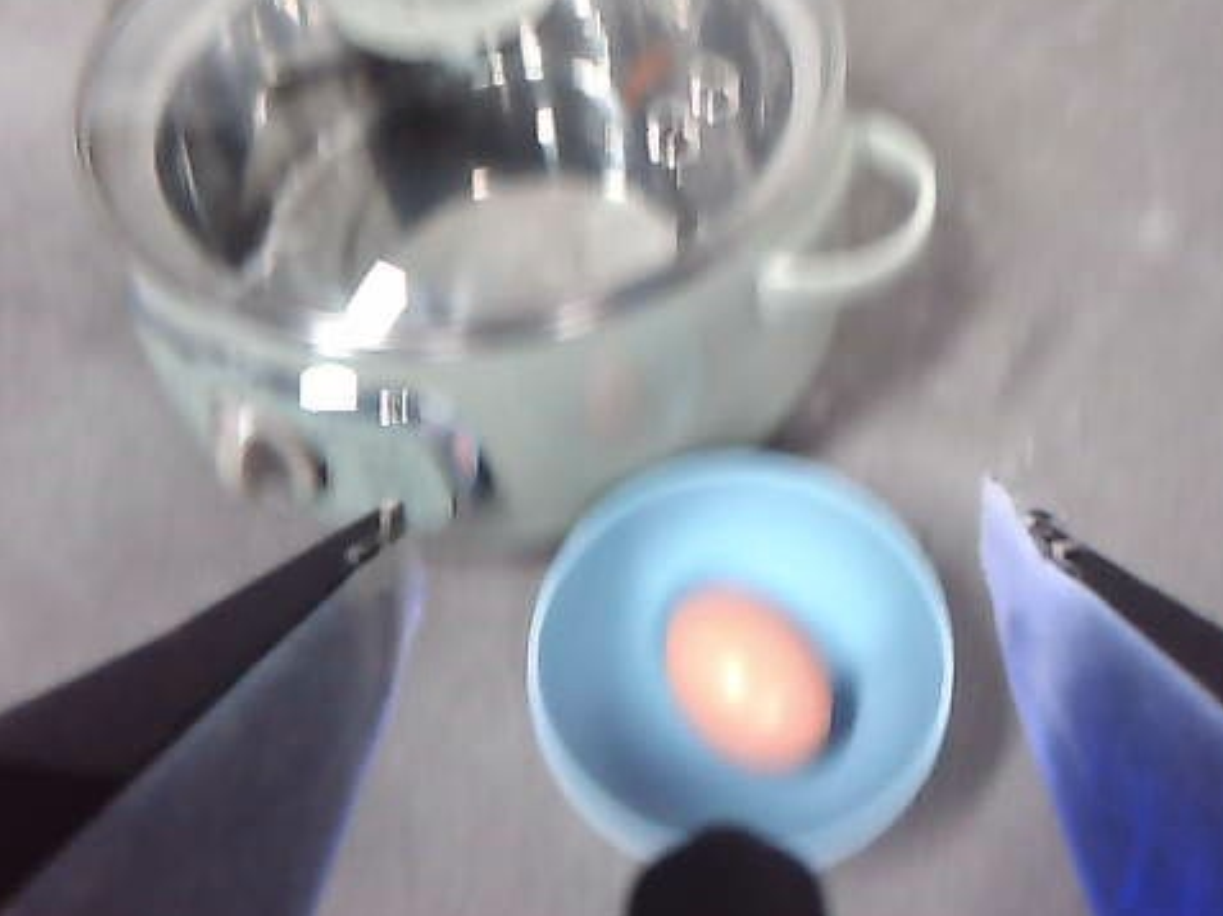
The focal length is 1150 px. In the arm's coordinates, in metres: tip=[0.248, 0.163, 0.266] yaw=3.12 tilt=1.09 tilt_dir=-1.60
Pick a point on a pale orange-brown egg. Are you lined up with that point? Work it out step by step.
Pale orange-brown egg: pixel (744, 673)
Where the gripper would land if lowered straight down: (697, 836)
Offset right in the picture ≈ 0.014 m
Offset up in the picture ≈ 0.077 m
Picture right, in the arm's axes = (cos(yaw), sin(yaw)) = (cos(3.12), sin(3.12)) = (-1.000, 0.022)
Picture up, in the arm's axes = (-sin(yaw), cos(yaw)) = (-0.022, -1.000)
Move = offset right · picture right + offset up · picture up = 0.014 · (-1.000, 0.022) + 0.077 · (-0.022, -1.000) = (-0.016, -0.077) m
Target = tip + move = (0.248, 0.163) + (-0.016, -0.077) = (0.232, 0.086) m
Length of the move = √((-0.016)² + (-0.077)²) = 0.079 m
Lined up (within 0.02 m)? 0.079 ≥ 0.02, so no
